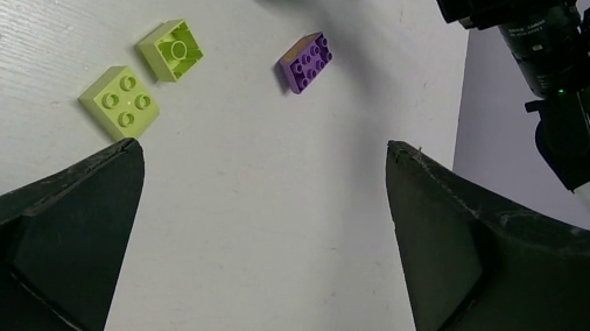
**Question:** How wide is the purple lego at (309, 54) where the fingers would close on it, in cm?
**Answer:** 3.5

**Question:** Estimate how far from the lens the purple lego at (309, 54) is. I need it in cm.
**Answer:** 43.2

